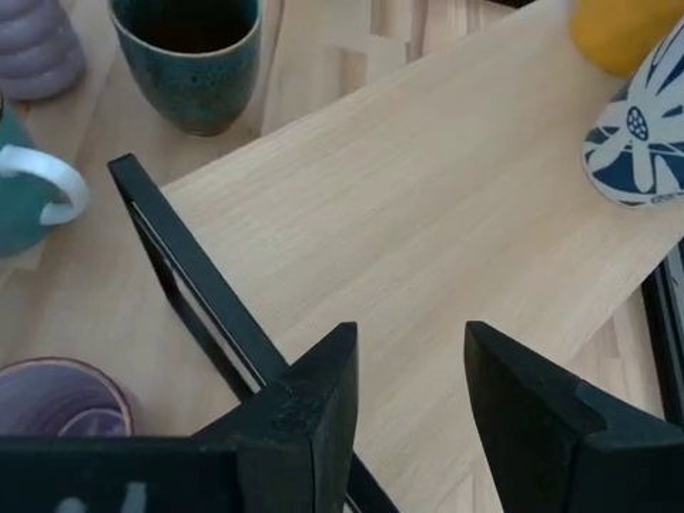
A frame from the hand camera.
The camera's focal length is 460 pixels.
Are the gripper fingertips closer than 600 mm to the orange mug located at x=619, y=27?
Yes.
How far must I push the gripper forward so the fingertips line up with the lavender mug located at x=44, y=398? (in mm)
About 114 mm.
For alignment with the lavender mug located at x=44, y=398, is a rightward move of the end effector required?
No.
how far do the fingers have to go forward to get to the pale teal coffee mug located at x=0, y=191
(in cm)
About 17.3 cm.
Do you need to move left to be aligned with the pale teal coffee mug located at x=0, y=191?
Yes.
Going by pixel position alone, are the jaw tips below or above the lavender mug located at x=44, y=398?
Above.
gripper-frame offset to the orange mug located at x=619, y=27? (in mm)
Right by 162 mm, up by 96 mm, forward by 265 mm.
